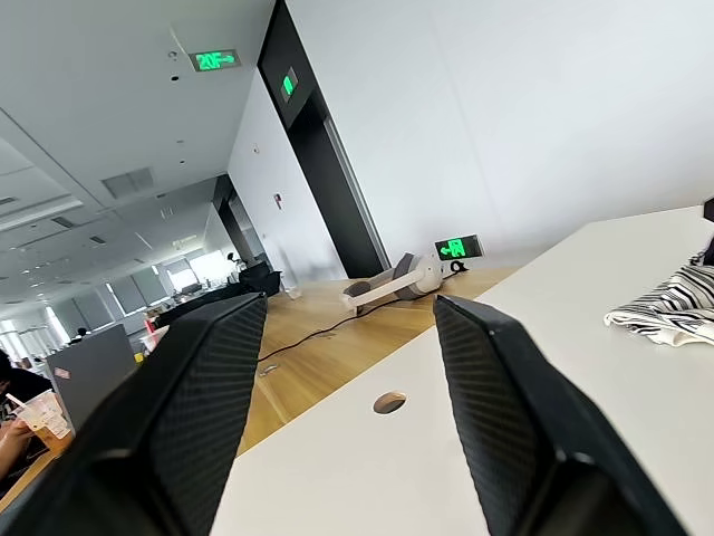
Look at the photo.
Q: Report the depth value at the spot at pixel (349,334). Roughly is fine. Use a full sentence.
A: Seen from the camera, the spot at pixel (349,334) lies at a depth of 32 inches.
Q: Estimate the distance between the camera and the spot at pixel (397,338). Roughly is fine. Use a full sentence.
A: Seen from the camera, the spot at pixel (397,338) lies at a depth of 26 inches.
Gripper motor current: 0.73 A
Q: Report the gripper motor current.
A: The gripper motor current is 0.73 A.
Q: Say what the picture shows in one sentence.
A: The picture shows a gripper's two dark fingers above a white table in a bright, office-like room with a striped cloth and glowing green signs.
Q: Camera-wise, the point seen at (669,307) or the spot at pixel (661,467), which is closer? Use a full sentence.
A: Of the two, the point seen at (669,307) and the spot at pixel (661,467), the one nearest the camera is the spot at pixel (661,467).
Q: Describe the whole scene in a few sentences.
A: A tilted view shows a bright indoor space like an office, with two dark gripper fingers reaching over a white tabletop that has a round hole in it. A black-and-white striped cloth lies at the right, and a white and grey device with a black cable rests on a wooden surface beyond the table. Lit green signs are mounted on the wall and ceiling, and a person holding a drink is partly visible at the left.
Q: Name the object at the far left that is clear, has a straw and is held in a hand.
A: A plastic cup with a drink
